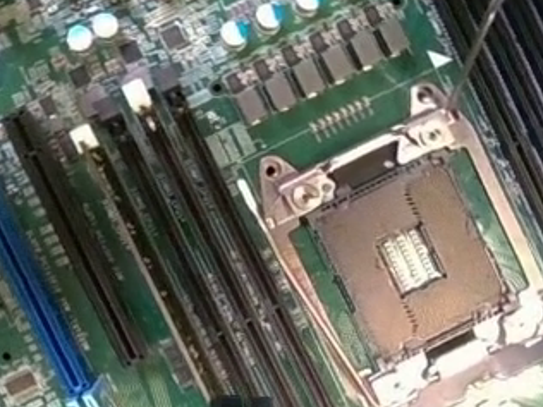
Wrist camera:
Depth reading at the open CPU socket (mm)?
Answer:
225 millimeters
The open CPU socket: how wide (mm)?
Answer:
77 millimeters
